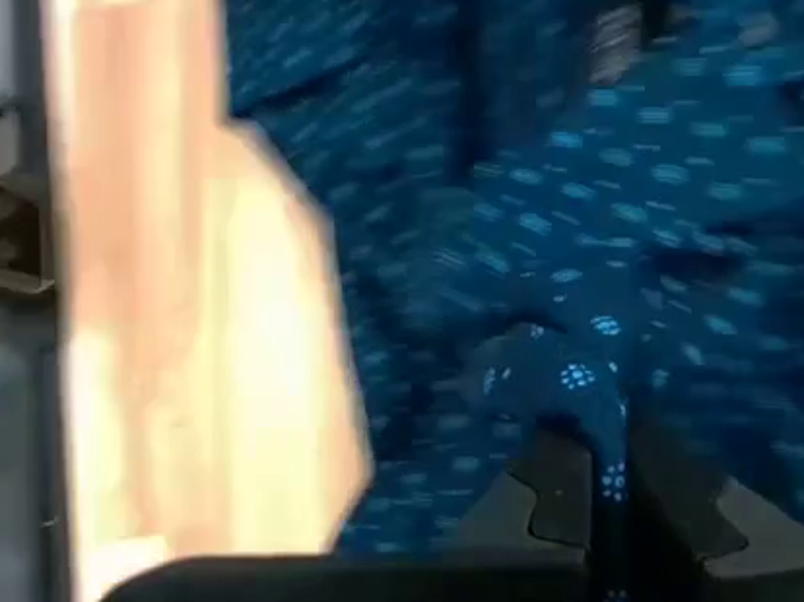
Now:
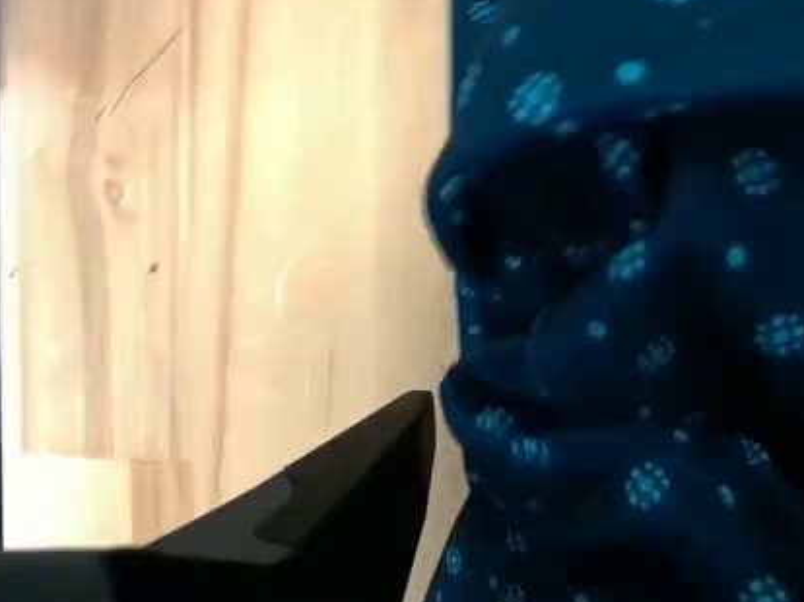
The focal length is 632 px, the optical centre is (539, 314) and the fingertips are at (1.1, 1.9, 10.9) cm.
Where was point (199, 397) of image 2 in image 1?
[210, 492]
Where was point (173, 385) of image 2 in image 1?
[194, 487]
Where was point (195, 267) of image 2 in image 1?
[203, 421]
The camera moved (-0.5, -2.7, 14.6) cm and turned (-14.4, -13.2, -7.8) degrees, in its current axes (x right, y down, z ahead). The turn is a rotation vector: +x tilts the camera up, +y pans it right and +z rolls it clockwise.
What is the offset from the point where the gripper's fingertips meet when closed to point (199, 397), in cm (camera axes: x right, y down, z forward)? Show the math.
Same point in image 1: (210, 492)
Lens distortion: small
Without the rotation = (210, 492) rotated by (14.4, 13.2, 7.8) degrees = (376, 289)
Disparity in x = 376 - 199 = 177 px
Pixels from centre = 376 - 539 = -163 px
Depth = (focal length · move right - pixels from centre · move ahead) / disparity = (632 · (-0.5) - (-163) · 14.6) / 177 = (-316 - (-2379.8)) / 177 = 2063.8 / 177 = 11.7 cm
Right of the camera = (x - centre x) · depth / focal length = (199 - 539) · 11.7 / 632 = -6.3 cm
Down from the camera = (y - centre y) · depth / focal length = (397 - 314) · 11.7 / 632 = 1.5 cm
From the fingertips = (right, down, depth) - fingertips = (-6.3, 1.5, 11.7) - (1.1, 1.9, 10.9) = (-7.4, -0.4, 0.8) cm
Between the fingers? no
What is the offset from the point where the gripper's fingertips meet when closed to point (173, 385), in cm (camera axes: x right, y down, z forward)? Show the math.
Same point in image 1: (194, 487)
Lens distortion: small
Without the rotation = (194, 487) rotated by (14.4, 13.2, 7.8) degrees = (364, 283)
Disparity in x = 364 - 173 = 191 px
Pixels from centre = 364 - 539 = -175 px
Depth = (focal length · move right - pixels from centre · move ahead) / disparity = (632 · (-0.5) - (-175) · 14.6) / 191 = (-316 - (-2555)) / 191 = 2239 / 191 = 11.7 cm
Right of the camera = (x - centre x) · depth / focal length = (173 - 539) · 11.7 / 632 = -6.8 cm
Down from the camera = (y - centre y) · depth / focal length = (385 - 314) · 11.7 / 632 = 1.3 cm
From the fingertips = (right, down, depth) - fingertips = (-6.8, 1.3, 11.7) - (1.1, 1.9, 10.9) = (-7.9, -0.6, 0.8) cm
Between the fingers? no
